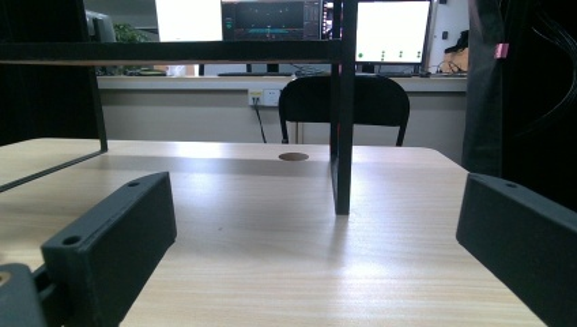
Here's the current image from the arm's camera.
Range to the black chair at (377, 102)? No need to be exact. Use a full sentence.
The depth of the black chair at (377, 102) is 993 mm.
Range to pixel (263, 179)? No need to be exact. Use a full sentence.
The depth of pixel (263, 179) is 420 mm.
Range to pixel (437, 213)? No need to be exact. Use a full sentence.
The depth of pixel (437, 213) is 322 mm.
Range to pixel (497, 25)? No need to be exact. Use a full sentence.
The depth of pixel (497, 25) is 1119 mm.
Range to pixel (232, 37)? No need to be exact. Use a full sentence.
The depth of pixel (232, 37) is 1819 mm.
